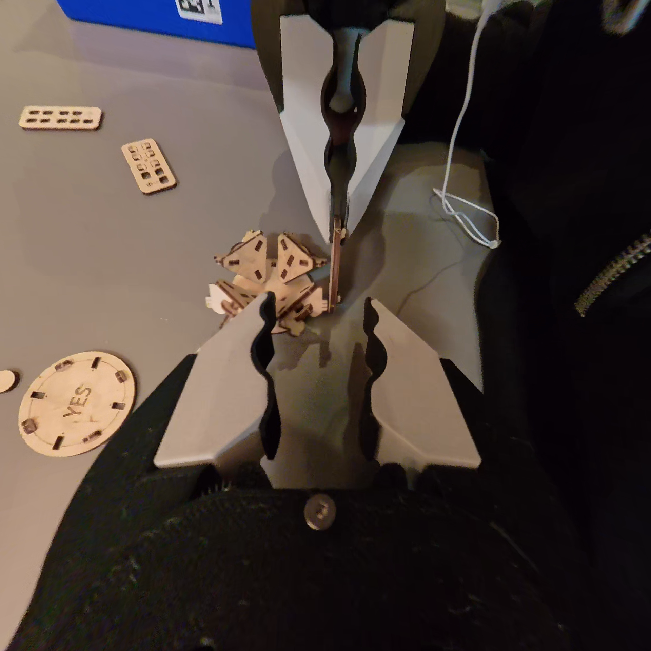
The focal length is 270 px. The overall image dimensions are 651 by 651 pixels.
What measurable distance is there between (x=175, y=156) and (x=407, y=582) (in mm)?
279

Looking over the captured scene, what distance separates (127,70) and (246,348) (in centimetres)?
32.4

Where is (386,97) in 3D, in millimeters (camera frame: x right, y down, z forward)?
(29, -109, 131)

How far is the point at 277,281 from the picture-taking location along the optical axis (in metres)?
0.166

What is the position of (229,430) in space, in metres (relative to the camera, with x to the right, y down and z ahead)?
(-0.024, 0.026, 0.068)

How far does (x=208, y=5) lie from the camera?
254mm

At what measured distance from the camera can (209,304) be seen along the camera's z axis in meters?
0.157

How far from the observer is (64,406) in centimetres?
14.0

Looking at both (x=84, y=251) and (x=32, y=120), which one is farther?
(x=32, y=120)

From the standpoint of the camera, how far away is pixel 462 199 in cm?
23.0

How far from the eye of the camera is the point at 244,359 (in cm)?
9.1

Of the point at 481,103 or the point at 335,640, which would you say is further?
the point at 481,103

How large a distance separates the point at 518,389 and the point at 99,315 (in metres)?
0.250

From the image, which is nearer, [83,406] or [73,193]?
[83,406]

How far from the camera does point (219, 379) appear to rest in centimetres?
8.3

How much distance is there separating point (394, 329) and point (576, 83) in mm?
196

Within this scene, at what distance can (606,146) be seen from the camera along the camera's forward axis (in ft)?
0.466
